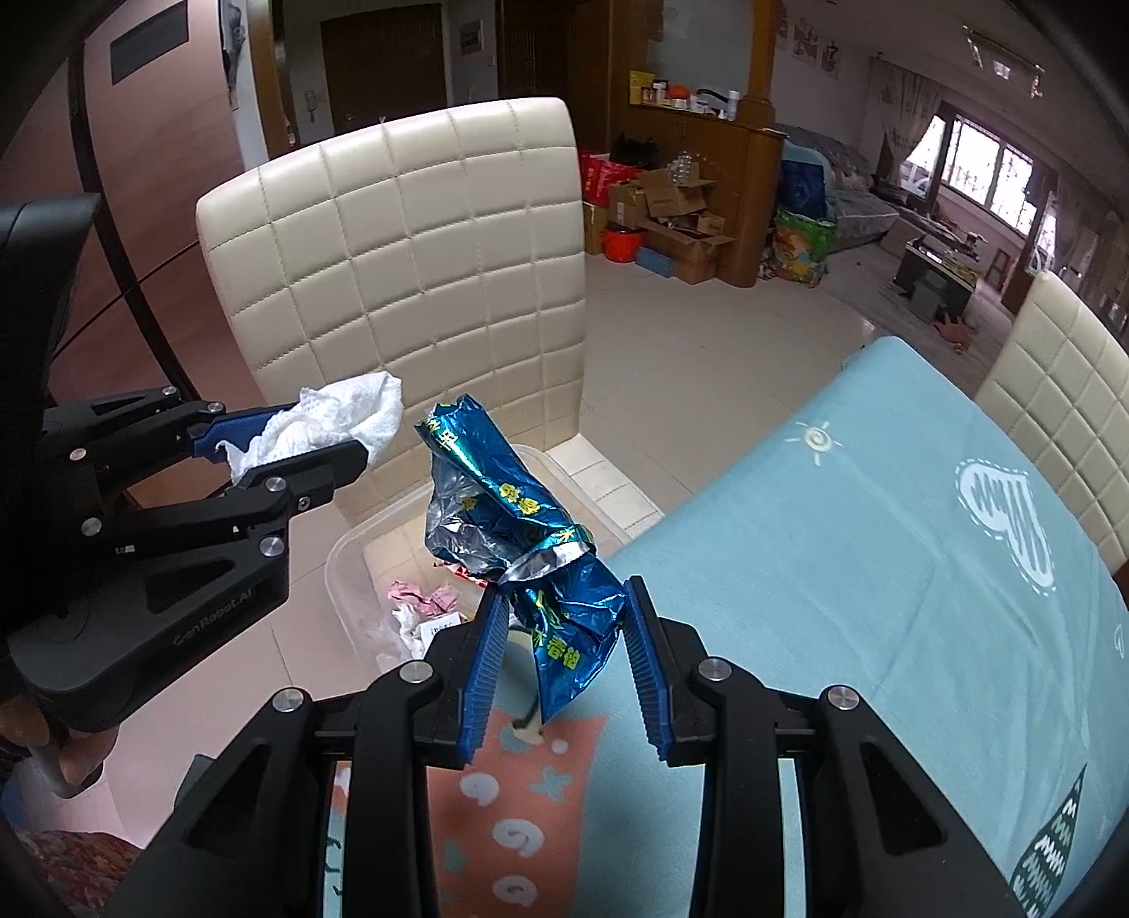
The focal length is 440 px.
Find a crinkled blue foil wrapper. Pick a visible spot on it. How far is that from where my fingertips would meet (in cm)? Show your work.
Where the fingertips would meet: at (568, 599), depth ≈ 12.9 cm
Crinkled blue foil wrapper: at (495, 521), depth ≈ 11.4 cm
Forward = object depth - fingertip depth = 11.4 - 12.9 = -1.5 cm
Right of the fingertips ≈ -1.9 cm
Down from the fingertips ≈ -2.6 cm
Distance = √(forward² + right² + down²) = √((-1.5)² + (-1.9)² + (-2.6)²) = 3.6 cm
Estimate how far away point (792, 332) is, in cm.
172.8
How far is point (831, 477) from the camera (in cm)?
26.3
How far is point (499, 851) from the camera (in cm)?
13.8
